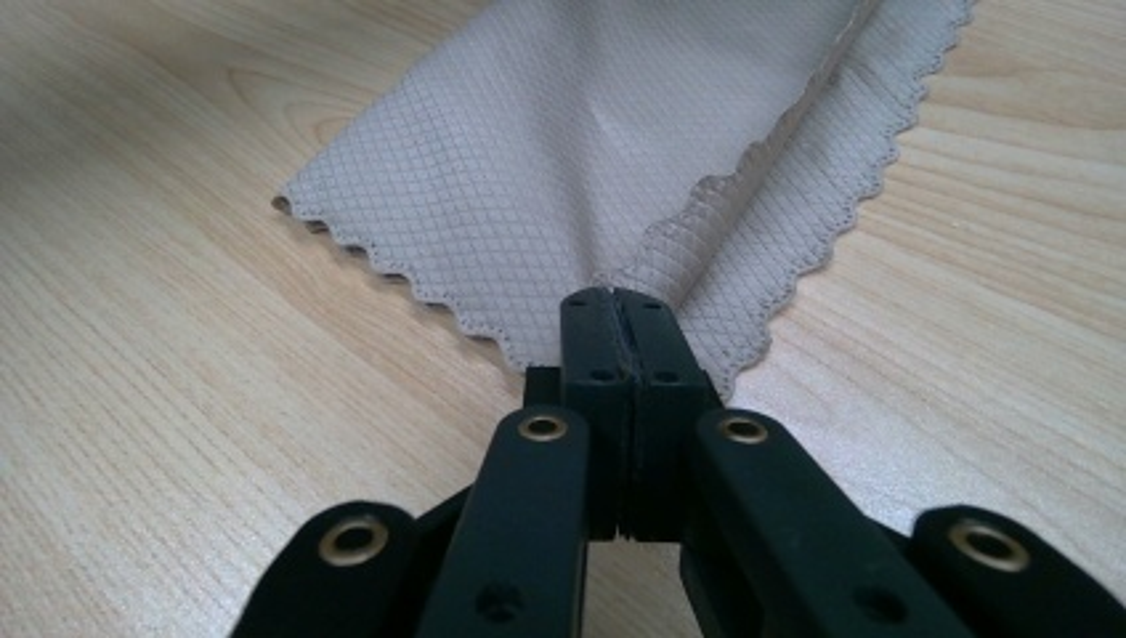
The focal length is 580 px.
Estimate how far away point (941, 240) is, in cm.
13.1
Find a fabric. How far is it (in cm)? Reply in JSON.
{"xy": [630, 144], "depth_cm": 15.3}
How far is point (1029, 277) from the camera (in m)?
0.124
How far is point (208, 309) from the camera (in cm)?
13.4
